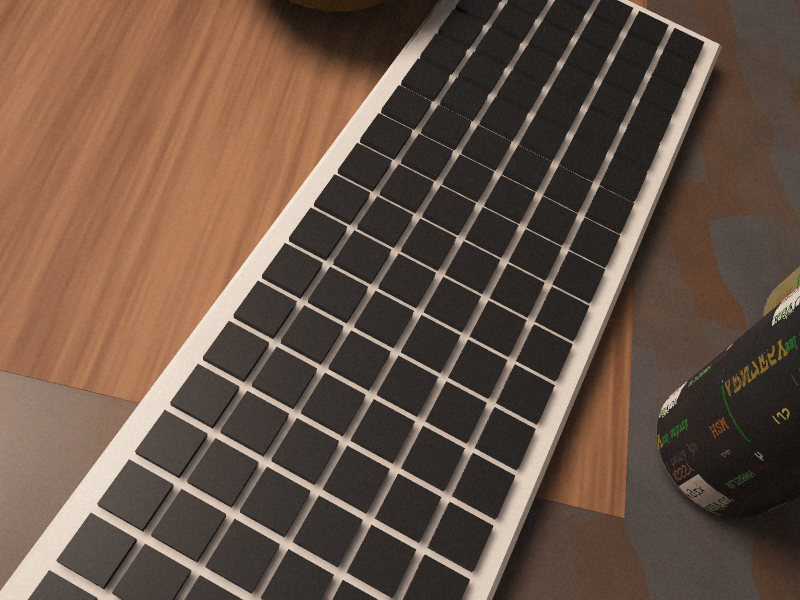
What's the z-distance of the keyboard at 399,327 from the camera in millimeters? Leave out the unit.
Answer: 296
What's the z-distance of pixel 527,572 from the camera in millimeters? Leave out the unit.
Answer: 279
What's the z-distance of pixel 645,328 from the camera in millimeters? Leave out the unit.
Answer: 335
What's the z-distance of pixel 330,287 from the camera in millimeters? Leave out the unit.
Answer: 300
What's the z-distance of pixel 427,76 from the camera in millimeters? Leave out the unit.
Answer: 358
